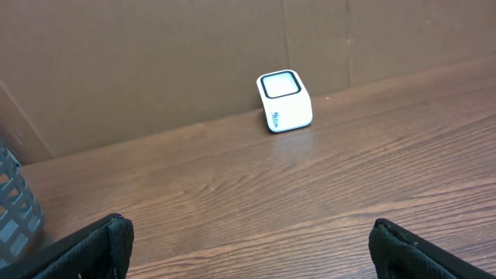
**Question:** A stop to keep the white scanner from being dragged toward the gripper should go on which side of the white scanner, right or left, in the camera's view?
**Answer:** left

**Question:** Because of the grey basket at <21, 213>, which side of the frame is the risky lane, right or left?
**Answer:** left

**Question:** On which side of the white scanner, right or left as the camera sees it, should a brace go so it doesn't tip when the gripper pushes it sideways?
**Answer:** right

